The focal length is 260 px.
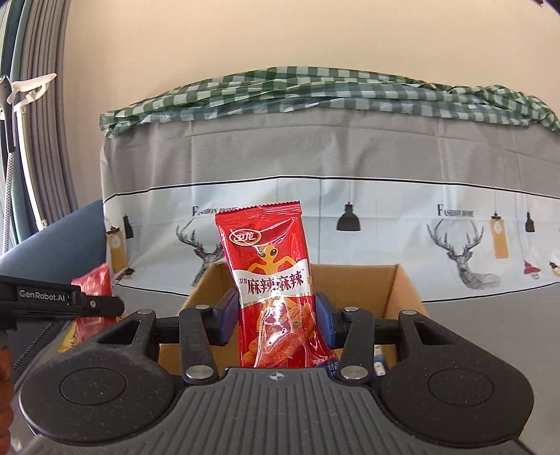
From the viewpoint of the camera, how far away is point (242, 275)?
14.7 centimetres

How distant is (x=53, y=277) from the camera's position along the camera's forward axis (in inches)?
14.21

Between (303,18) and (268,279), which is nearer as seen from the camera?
(268,279)

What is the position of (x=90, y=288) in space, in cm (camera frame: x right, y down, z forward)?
(-17.7, 5.2, 20.0)

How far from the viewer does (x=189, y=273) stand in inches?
22.36

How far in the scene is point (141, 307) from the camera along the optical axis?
1.519 feet

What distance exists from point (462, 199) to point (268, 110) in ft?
1.717

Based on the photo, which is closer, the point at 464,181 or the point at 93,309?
the point at 93,309

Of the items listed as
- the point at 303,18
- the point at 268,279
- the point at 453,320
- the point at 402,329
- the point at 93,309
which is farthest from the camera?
the point at 303,18

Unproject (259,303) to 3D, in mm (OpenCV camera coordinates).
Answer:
(-9, 37, 138)

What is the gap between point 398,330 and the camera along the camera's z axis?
0.269 ft

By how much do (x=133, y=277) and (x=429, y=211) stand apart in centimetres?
72.6

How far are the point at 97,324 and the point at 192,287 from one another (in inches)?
13.10

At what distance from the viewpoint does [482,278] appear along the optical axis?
0.466 meters

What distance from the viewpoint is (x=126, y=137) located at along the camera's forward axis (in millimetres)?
584

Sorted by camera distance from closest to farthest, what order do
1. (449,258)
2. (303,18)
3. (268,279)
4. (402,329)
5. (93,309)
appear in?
(402,329), (268,279), (93,309), (449,258), (303,18)

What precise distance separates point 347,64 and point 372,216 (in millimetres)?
459

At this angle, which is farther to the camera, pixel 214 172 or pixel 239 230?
pixel 214 172

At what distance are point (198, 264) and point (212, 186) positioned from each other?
18.5 centimetres

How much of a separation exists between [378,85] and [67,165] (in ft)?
3.720

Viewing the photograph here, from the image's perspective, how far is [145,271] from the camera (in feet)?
1.907

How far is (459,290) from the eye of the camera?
1.505 feet

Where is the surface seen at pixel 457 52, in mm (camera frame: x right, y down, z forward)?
(595, -596, 547)
